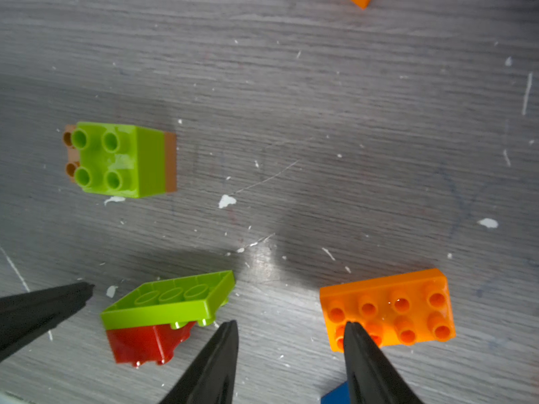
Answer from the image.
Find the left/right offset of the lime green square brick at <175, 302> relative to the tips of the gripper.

It comes to 61 millimeters left.

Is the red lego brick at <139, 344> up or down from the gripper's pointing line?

It's down.

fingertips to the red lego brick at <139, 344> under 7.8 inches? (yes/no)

Yes

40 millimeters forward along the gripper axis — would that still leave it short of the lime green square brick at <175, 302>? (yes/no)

No

